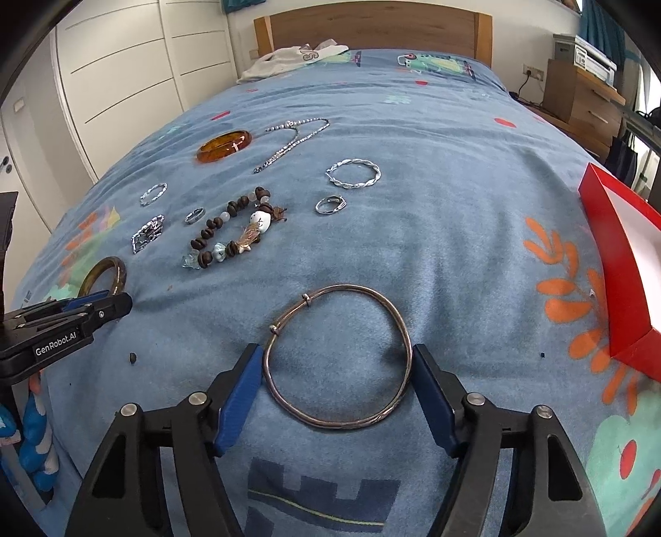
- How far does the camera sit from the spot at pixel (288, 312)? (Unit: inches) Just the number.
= 4.7
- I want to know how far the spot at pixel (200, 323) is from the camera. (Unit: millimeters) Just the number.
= 123
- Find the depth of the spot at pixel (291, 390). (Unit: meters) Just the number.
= 0.100
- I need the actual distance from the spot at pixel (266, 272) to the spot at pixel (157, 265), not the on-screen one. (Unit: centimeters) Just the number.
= 10.1
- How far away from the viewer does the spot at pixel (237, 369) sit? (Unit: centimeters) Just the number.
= 9.0
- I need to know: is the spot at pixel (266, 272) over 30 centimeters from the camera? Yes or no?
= no
